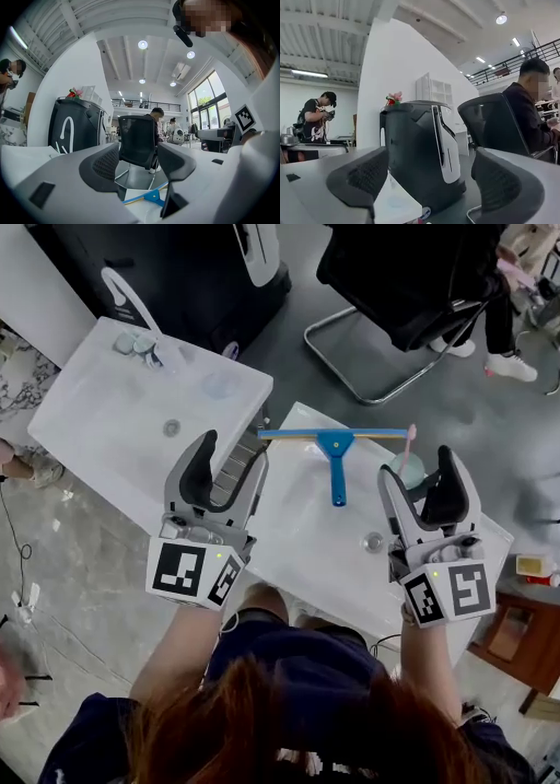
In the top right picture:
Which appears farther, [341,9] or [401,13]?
[401,13]

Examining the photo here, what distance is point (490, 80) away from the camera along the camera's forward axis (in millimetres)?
5063

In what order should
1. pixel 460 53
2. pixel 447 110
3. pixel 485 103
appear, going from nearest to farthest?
pixel 485 103 < pixel 447 110 < pixel 460 53

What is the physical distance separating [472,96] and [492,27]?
4195 millimetres

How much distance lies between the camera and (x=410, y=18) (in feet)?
14.043

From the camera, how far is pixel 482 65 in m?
5.629

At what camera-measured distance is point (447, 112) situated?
1.170 m

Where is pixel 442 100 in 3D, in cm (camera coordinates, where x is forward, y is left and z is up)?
(273.3, -56.9, 27.8)

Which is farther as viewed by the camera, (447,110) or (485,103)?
(447,110)

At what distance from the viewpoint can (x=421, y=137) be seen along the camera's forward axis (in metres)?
0.965

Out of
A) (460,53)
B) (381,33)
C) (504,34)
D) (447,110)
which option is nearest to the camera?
(447,110)

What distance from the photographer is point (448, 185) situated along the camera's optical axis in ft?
3.318

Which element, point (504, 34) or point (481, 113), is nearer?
point (481, 113)

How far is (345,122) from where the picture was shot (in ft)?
13.042

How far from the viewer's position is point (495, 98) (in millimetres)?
465

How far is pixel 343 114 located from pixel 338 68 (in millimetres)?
1858

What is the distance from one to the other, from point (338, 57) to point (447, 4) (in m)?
4.935

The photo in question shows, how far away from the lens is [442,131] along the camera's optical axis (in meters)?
1.077

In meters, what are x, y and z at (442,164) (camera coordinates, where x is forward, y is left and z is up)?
(1.019, -0.200, -0.493)

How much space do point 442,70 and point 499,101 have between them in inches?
114.84

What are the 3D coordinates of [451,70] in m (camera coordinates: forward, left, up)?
(3.382, -1.038, 1.324)

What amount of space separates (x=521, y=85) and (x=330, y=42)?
132.77 inches

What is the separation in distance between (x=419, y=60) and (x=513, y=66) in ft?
16.793
